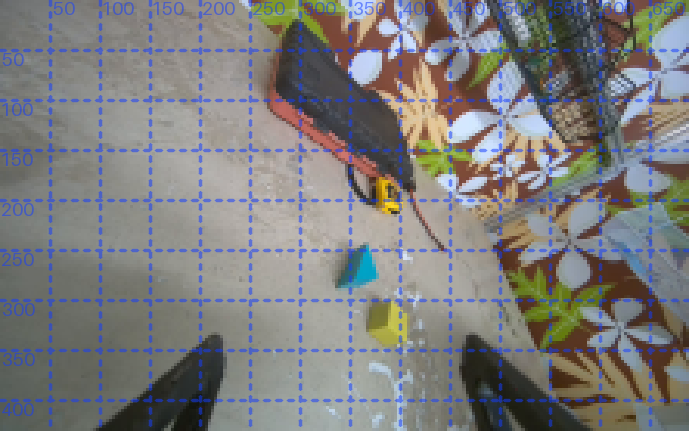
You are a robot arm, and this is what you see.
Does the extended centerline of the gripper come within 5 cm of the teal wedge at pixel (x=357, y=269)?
No
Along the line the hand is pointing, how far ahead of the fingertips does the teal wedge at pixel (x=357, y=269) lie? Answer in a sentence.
I'd say 14.5 cm.
